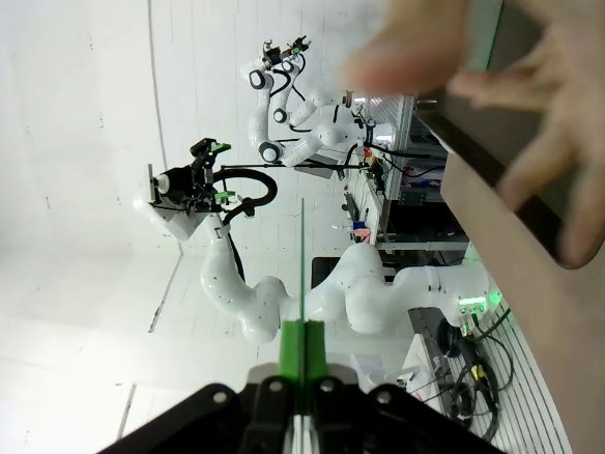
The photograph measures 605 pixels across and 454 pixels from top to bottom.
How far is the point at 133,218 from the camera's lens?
353.2 centimetres

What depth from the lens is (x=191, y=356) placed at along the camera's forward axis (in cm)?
278.7

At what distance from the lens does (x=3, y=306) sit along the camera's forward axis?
2.972m

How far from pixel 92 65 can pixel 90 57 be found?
7.9 cm

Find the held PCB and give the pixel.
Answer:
(301,263)

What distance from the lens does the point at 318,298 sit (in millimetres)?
994

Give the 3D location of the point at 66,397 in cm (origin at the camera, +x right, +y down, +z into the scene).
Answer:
(-186.9, 133.3, 229.8)

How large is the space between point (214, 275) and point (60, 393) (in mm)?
2483

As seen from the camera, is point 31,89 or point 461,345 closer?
point 461,345

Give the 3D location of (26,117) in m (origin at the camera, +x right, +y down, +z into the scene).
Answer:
(-2.706, -1.110, 2.826)

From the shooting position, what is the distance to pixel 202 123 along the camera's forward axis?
3045mm

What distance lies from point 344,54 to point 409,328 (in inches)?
96.87

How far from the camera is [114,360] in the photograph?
2666 millimetres

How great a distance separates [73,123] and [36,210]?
1.251 m

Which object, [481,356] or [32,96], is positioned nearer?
[481,356]

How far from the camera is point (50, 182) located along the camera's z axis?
10.633ft

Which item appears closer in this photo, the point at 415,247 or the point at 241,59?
the point at 415,247

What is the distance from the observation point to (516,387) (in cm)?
72.3
